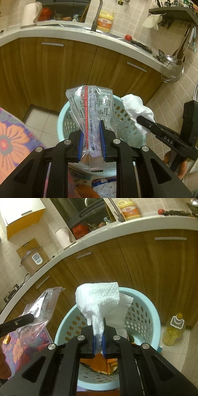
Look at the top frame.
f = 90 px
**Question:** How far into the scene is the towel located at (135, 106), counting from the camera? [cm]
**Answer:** Around 20.4 cm.

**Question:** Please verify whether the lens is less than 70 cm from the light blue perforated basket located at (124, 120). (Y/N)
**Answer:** Y.

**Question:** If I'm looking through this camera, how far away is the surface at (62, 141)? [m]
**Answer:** Around 0.074 m.

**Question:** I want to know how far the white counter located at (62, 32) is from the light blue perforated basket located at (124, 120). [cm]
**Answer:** Around 51.1 cm.

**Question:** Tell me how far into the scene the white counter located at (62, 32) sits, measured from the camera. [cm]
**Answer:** Around 36.4 cm.

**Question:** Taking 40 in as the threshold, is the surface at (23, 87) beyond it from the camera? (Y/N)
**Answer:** N.

